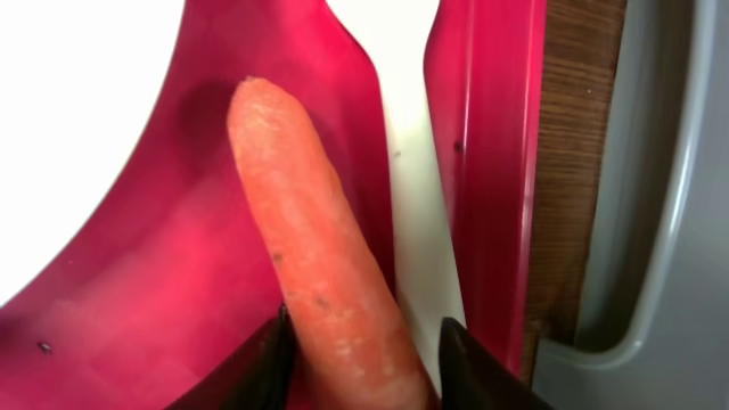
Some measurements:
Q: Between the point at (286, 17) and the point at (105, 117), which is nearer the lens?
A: point at (105, 117)
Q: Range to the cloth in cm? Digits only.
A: not in this picture
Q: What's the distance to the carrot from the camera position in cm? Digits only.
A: 7.7
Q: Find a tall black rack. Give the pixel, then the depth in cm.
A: not in frame
